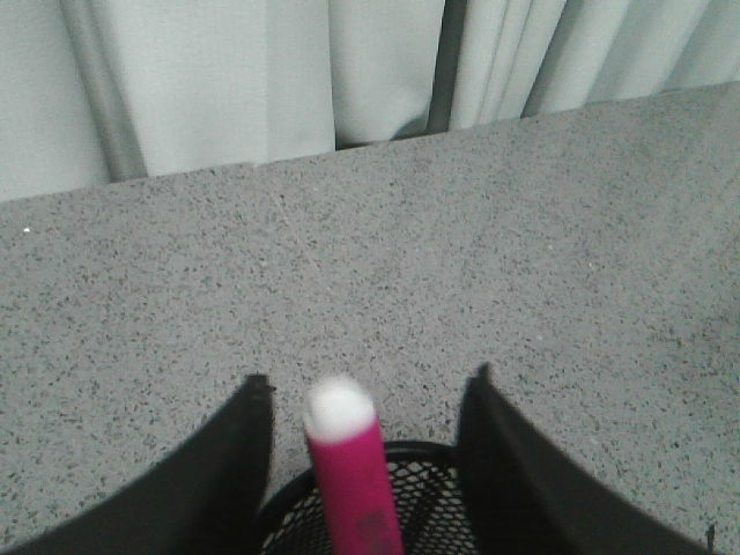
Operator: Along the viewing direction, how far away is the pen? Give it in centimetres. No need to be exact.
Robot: 11
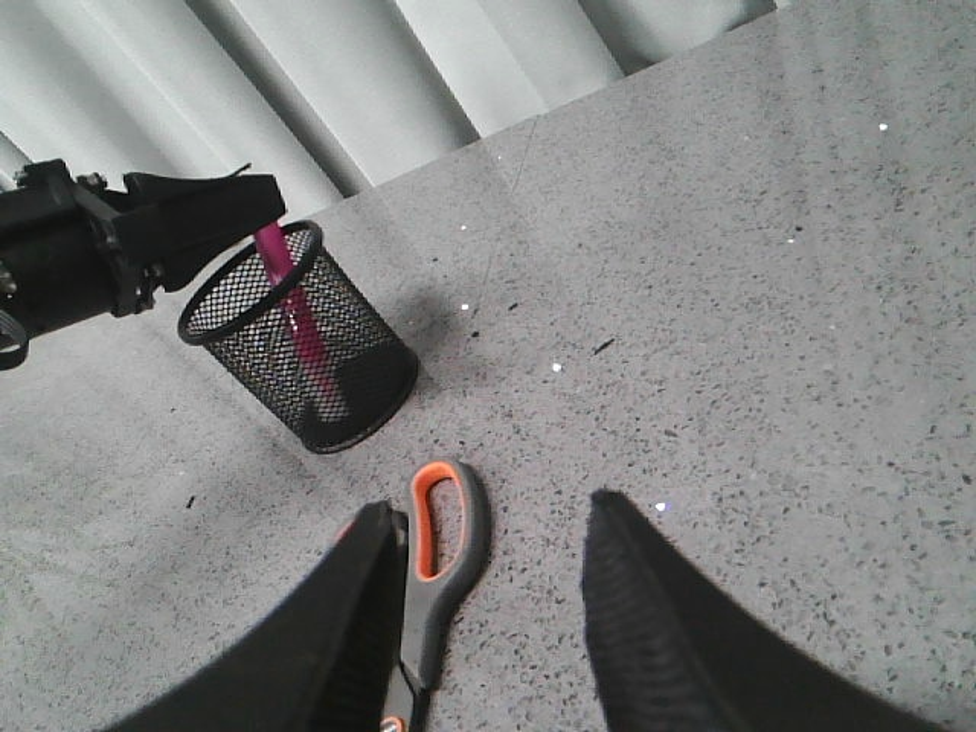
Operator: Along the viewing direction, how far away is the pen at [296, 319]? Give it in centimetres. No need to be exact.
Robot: 37
